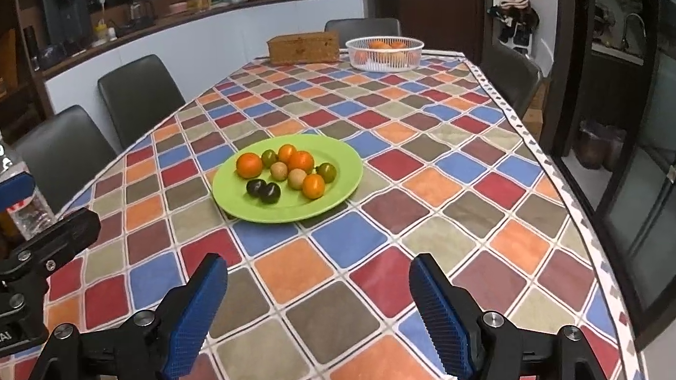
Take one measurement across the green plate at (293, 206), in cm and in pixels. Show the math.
True span ≈ 21.6 cm
Edge pixels: (212, 188), (362, 169)
Span in pixels = √((362 − 212)² + (188 − 169)²) = 151 px
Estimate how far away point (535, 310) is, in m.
0.225
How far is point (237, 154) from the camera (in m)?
0.497
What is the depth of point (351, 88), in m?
0.781
